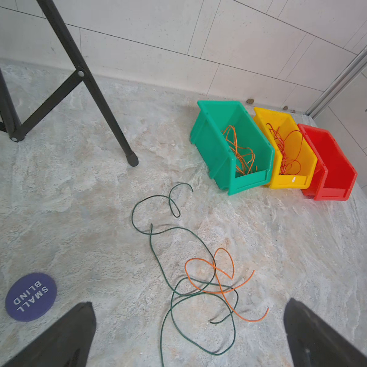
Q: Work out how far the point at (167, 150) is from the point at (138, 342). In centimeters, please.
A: approx. 30.3 centimeters
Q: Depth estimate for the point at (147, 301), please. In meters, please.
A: approx. 0.267 meters
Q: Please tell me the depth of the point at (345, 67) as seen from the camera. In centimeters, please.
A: approx. 65.4 centimeters
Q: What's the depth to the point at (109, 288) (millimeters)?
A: approx. 262 millimeters
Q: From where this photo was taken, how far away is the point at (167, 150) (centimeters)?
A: approx. 42.3 centimeters
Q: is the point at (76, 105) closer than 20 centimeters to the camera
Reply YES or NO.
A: NO
